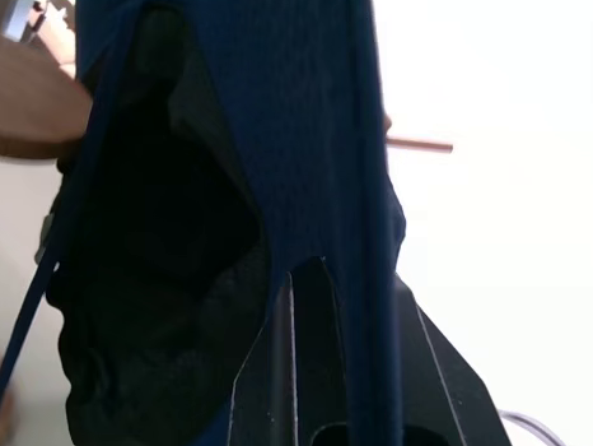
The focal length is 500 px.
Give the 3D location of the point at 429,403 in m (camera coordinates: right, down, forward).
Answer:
(0.017, 0.023, 0.064)

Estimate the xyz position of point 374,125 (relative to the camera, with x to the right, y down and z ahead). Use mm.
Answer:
(10, -12, 63)

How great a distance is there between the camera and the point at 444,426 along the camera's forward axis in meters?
0.06

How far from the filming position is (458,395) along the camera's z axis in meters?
0.07

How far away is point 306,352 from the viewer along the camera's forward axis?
2.69 inches

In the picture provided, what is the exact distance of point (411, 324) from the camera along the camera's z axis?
74mm

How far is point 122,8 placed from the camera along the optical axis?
0.19m

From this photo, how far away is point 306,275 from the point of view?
0.08m

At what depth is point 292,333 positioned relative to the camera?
0.234 ft

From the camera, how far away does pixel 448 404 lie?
65mm

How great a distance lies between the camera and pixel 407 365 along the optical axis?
2.68 inches
